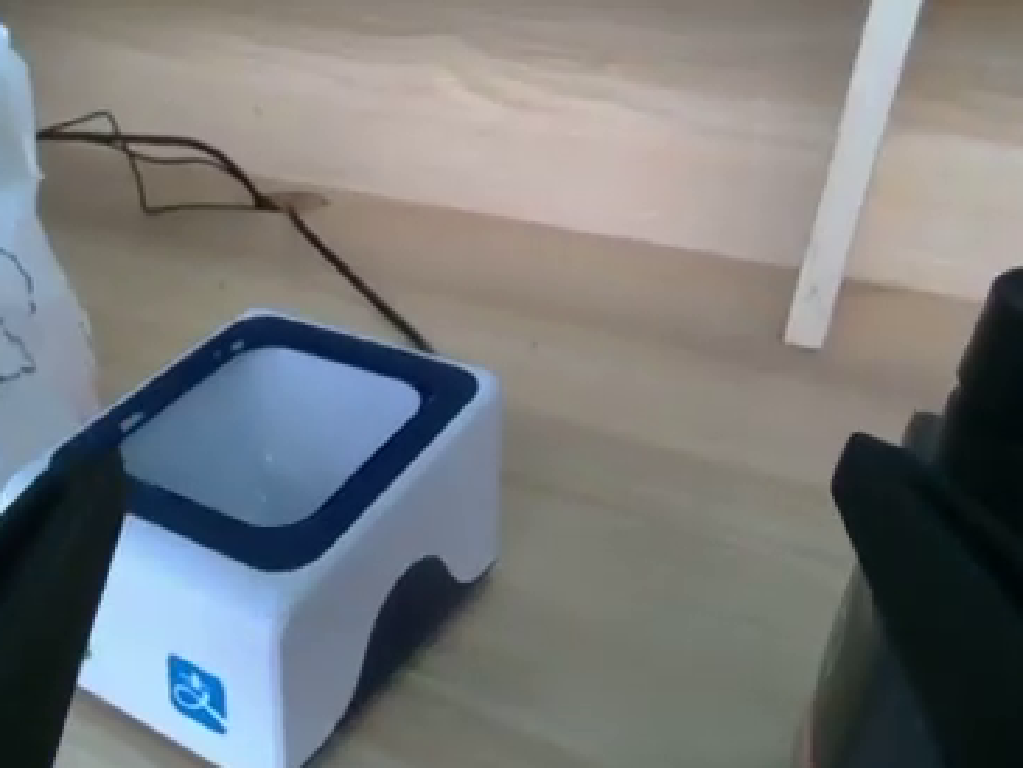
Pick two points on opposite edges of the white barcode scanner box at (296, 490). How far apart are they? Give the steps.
Actual span ~ 13.2 cm
Edge pixels: (99, 697), (427, 355)
Span in pixels = sqrt((427 - 99)**2 + (697 - 355)**2) = 474 px
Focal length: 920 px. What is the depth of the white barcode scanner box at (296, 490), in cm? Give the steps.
Depth = focal length * actual span / span in pixels = 920 * 13.2 / 474 = 25.6 cm
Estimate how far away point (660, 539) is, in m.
0.316
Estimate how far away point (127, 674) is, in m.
0.238
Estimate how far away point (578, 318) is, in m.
0.442
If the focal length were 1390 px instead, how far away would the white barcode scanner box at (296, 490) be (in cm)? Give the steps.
Depth = focal length * actual span / span in pixels = 1390 * 13.2 / 474 = 38.7 cm
